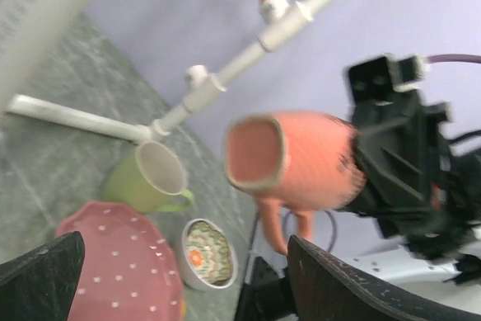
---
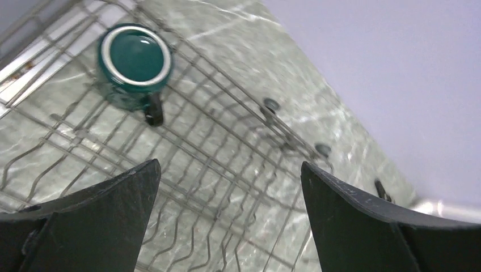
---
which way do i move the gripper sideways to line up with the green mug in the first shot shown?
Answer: left
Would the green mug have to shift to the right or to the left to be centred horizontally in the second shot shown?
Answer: right
